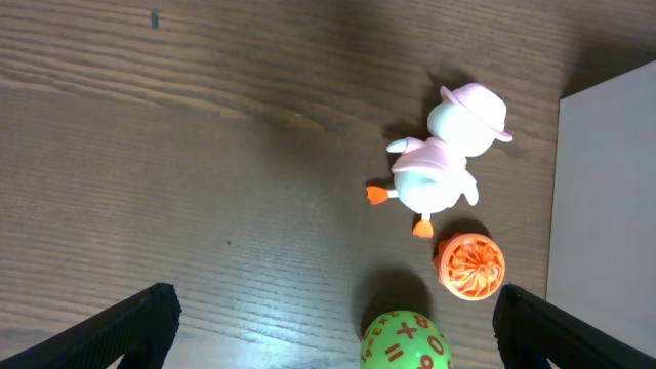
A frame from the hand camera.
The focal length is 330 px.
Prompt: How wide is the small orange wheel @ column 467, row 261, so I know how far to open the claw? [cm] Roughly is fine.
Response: 5 centimetres.

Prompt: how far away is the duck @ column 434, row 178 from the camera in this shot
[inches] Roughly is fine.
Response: 9 inches.

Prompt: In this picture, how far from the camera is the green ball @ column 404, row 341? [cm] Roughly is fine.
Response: 22 centimetres.

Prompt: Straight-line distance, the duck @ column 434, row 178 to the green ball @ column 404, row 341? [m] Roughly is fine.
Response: 0.11 metres.

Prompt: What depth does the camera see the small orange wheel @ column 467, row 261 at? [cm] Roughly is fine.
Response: 26 centimetres.

